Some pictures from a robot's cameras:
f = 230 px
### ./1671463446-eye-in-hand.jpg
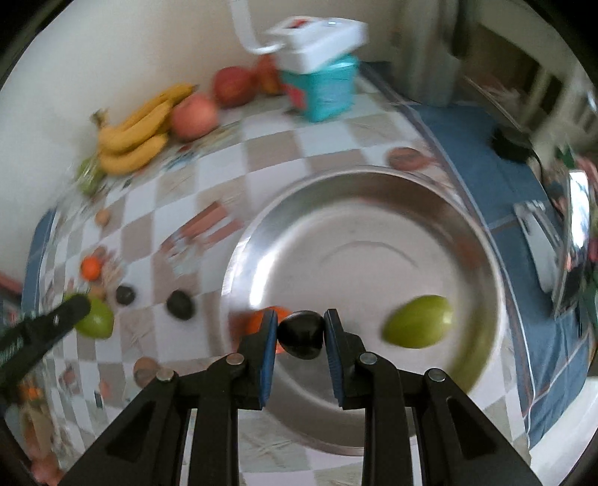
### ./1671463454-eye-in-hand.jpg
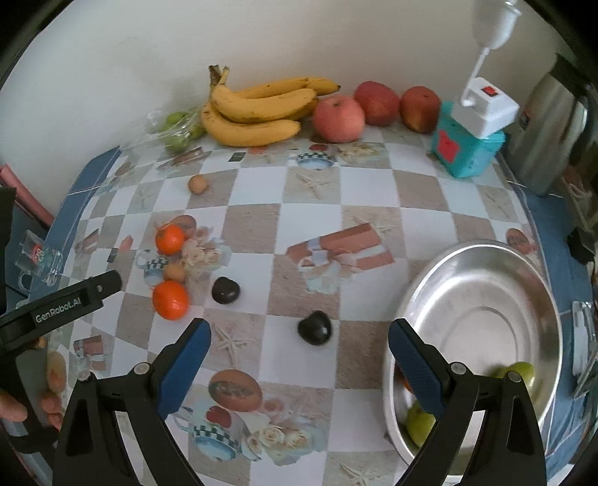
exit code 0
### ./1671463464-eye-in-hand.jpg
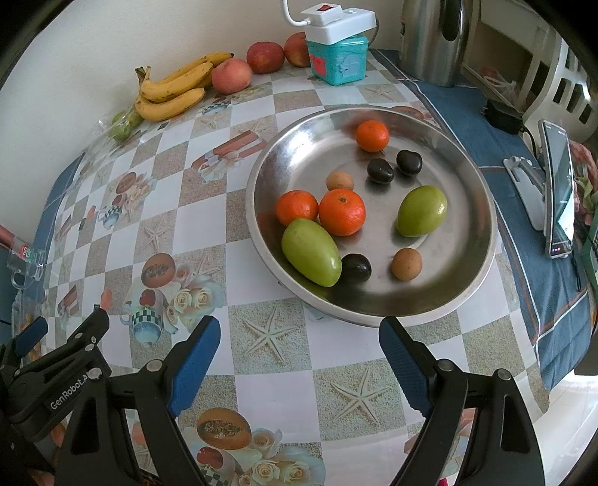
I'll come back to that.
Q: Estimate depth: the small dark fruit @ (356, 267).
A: 7 inches
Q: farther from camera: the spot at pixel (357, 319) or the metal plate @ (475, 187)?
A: the metal plate @ (475, 187)
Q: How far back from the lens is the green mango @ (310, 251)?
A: 6 inches
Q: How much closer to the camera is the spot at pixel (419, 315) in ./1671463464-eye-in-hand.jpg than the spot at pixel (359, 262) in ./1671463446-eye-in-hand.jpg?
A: 2 inches
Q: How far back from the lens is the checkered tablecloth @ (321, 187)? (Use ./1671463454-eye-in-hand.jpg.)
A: 10 inches
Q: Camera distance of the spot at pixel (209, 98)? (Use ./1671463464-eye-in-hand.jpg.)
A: 13 inches
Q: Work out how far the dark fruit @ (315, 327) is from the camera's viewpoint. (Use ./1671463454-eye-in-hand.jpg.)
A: 7 inches
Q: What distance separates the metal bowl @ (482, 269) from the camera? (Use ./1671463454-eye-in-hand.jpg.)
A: 7 inches
